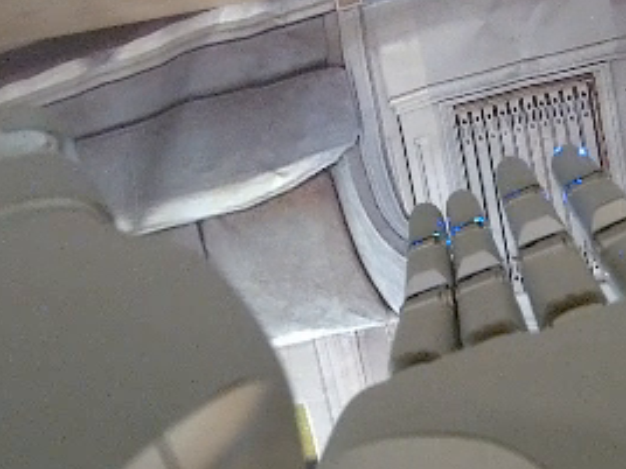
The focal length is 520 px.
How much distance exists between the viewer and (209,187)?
2.003 feet

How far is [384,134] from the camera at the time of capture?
0.536 metres

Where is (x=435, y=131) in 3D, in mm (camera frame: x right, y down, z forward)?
(128, -97, 515)

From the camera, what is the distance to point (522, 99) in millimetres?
471

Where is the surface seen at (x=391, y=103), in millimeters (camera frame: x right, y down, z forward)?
(84, -126, 528)

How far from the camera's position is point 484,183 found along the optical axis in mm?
500

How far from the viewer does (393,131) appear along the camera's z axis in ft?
1.746

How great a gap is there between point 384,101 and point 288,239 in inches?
6.86

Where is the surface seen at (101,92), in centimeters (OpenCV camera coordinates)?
(-24.6, -16.1, 68.2)

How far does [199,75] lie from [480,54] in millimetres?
313

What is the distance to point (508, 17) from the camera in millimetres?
464

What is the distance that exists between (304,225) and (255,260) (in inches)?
2.69

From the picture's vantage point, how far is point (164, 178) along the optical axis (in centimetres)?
64.4

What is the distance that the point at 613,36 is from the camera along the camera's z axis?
425 millimetres

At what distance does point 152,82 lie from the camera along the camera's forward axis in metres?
0.642
